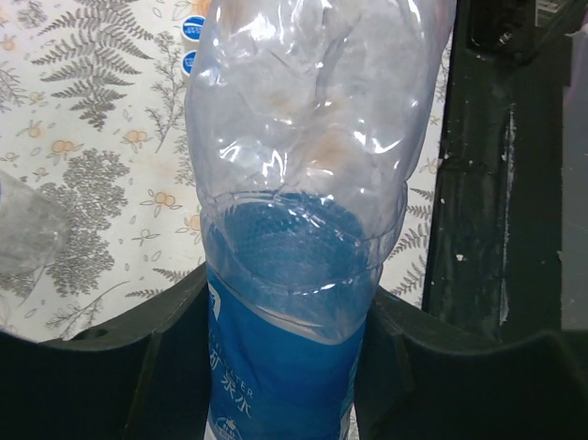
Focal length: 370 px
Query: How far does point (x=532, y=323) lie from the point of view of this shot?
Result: 31.7 cm
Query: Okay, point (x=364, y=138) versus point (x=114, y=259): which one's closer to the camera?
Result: Point (x=364, y=138)
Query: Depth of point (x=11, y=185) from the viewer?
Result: 20.7 cm
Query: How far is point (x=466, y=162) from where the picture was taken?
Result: 35.0 cm
